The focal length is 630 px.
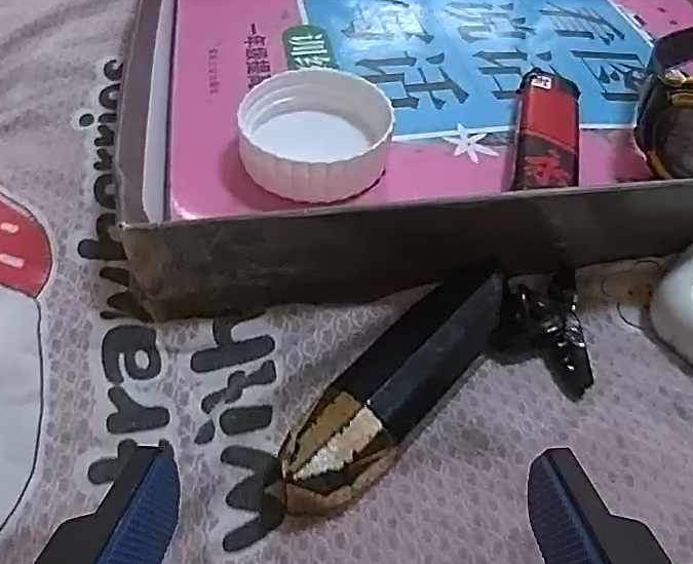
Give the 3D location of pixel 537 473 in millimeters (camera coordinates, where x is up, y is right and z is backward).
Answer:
(-36, 36, -112)

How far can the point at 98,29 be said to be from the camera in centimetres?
26.1

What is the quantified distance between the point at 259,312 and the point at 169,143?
7.7 centimetres

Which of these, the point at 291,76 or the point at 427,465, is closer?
the point at 427,465

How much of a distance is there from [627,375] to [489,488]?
0.193 feet

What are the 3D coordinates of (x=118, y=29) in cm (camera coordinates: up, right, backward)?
(11.7, -10.5, -26.3)

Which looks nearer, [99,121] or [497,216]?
[497,216]

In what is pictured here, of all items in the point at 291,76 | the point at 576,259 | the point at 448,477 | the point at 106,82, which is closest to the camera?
the point at 448,477

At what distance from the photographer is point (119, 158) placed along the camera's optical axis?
0.537 ft

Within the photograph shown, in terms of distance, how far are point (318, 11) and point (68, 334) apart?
185 millimetres

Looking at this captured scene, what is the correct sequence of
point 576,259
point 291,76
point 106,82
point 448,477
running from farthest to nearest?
point 106,82
point 291,76
point 576,259
point 448,477

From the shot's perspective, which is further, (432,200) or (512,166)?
(512,166)

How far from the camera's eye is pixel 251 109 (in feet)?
0.663

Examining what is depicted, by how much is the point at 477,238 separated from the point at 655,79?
0.097 metres

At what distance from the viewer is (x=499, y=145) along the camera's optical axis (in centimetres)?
21.6

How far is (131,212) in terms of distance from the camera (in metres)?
0.158

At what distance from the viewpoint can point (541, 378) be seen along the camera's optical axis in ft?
0.563

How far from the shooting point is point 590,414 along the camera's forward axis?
0.164 m

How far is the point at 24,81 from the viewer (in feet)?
0.776

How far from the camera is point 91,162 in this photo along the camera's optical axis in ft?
0.686

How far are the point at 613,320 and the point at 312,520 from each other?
0.111m

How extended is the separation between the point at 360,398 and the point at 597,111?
161 mm

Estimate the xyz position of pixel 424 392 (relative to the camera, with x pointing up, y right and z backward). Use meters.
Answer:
(-0.027, 0.019, -0.153)
